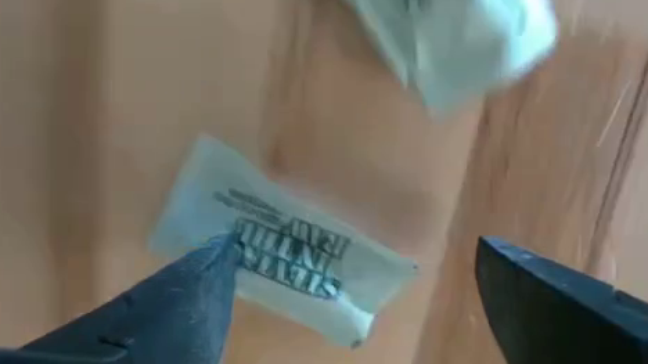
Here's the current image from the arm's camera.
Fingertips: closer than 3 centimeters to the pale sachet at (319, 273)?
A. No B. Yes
B.

